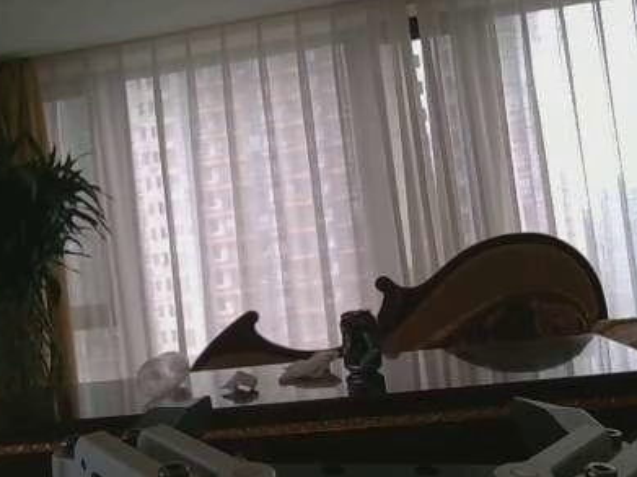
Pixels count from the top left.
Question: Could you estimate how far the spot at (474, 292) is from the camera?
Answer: 7.7 feet

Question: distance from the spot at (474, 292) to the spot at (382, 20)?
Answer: 5.0 feet

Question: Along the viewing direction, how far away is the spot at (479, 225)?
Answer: 10.0 feet

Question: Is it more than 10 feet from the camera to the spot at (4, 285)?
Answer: no

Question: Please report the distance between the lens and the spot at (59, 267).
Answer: 10.8 feet

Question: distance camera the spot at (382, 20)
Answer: 10.4 feet

